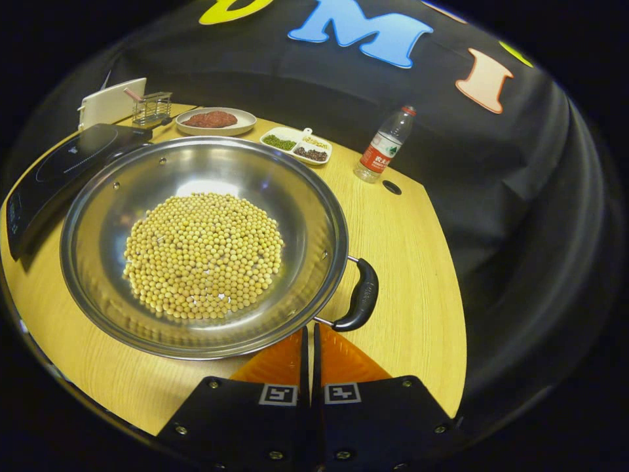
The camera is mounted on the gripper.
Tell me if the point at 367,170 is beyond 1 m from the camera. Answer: no
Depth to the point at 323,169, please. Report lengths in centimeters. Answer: Roughly 43.5 cm from the viewpoint.
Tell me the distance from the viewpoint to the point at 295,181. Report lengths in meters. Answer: The depth is 0.232 m.
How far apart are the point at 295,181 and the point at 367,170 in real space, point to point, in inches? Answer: About 10.5 in, straight-line.
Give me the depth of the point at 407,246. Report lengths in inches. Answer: It's 13.4 in away.
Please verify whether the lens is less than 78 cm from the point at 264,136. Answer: yes
